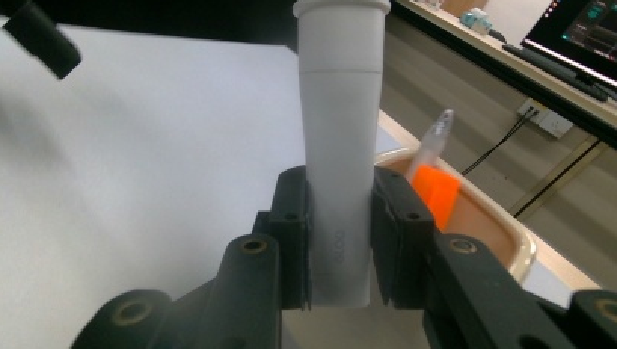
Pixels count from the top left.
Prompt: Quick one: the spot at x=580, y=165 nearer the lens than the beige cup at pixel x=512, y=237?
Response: No

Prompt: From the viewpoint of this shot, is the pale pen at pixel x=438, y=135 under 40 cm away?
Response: Yes

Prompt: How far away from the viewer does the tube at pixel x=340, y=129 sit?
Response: ~9 cm

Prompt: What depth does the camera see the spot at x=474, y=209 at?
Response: ~17 cm

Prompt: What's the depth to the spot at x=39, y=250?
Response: ~17 cm

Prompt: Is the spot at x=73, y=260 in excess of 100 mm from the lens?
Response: Yes

